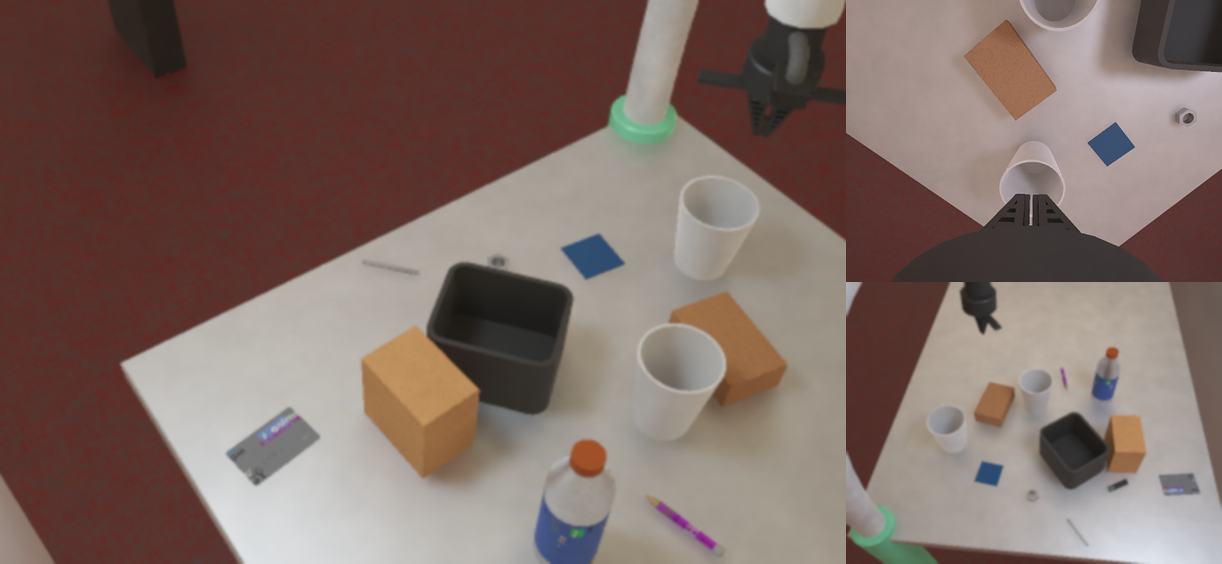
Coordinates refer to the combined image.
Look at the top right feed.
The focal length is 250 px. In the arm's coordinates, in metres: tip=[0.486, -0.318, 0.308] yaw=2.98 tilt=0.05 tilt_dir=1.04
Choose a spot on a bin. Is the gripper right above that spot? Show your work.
Bin: at (1184, 36)
Going straight down, the gripper lands at: (1037, 90)
Gap right in the image: about 0.206 m
Gap up in the image: about 0.074 m
Image right, in the arm's axes = (cos(yaw), sin(yaw)) = (cos(2.98), sin(2.98)) = (-0.987, 0.161)
Image up, in the arm's axes = (-sin(yaw), cos(yaw)) = (-0.161, -0.987)
Move = gap right * image right + gap up * image up = 0.206 * (-0.987, 0.161) + 0.074 * (-0.161, -0.987) = (-0.215, -0.040) m
Goal = tip + move = (0.486, -0.318) + (-0.215, -0.040) = (0.271, -0.358) m
Length of the move = sqrt((-0.215)^2 + (-0.040)^2) = 0.219 m
Lined up (within 0.02 m)? 0.219 >= 0.02, so no
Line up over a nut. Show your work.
Nut: at (1189, 120)
Going straight down, the gripper lands at: (1037, 90)
Gap right in the image: about 0.241 m
Gap up in the image: about -0.047 m
Image right, in the arm's axes = (cos(yaw), sin(yaw)) = (cos(2.98), sin(2.98)) = (-0.987, 0.161)
Image up, in the arm's axes = (-sin(yaw), cos(yaw)) = (-0.161, -0.987)
Move = gap right * image right + gap up * image up = 0.241 * (-0.987, 0.161) + (-0.047) * (-0.161, -0.987) = (-0.230, 0.085) m
Goal = tip + move = (0.486, -0.318) + (-0.230, 0.085) = (0.256, -0.233) m
Length of the move = sqrt((-0.230)^2 + 0.085^2) = 0.245 m
Lined up before the move (within 0.02 m)? 0.245 >= 0.02, so no
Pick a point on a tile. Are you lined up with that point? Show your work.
Tile: at (1111, 144)
Going straight down, the gripper lands at: (1037, 90)
Gap right in the image: about 0.125 m
Gap up in the image: about -0.093 m
Image right, in the arm's axes = (cos(yaw), sin(yaw)) = (cos(2.98), sin(2.98)) = (-0.987, 0.161)
Image up, in the arm's axes = (-sin(yaw), cos(yaw)) = (-0.161, -0.987)
Move = gap right * image right + gap up * image up = 0.125 * (-0.987, 0.161) + (-0.093) * (-0.161, -0.987) = (-0.108, 0.112) m
Goal = tip + move = (0.486, -0.318) + (-0.108, 0.112) = (0.378, -0.206) m
Length of the move = sqrt((-0.108)^2 + 0.112^2) = 0.156 m
Lined up (within 0.02 m)? 0.156 >= 0.02, so no
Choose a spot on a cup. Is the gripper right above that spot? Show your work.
Cup: at (1032, 175)
Going straight down, the gripper lands at: (1037, 90)
Gap right in the image: about -0.004 m
Gap up in the image: about -0.153 m
Image right, in the arm's axes = (cos(yaw), sin(yaw)) = (cos(2.98), sin(2.98)) = (-0.987, 0.161)
Image up, in the arm's axes = (-sin(yaw), cos(yaw)) = (-0.161, -0.987)
Move = gap right * image right + gap up * image up = -0.004 * (-0.987, 0.161) + (-0.153) * (-0.161, -0.987) = (0.029, 0.150) m
Goal = tip + move = (0.486, -0.318) + (0.029, 0.150) = (0.515, -0.168) m
Length of the move = sqrt(0.029^2 + 0.150^2) = 0.153 m
Lined up (within 0.02 m)? 0.153 >= 0.02, so no
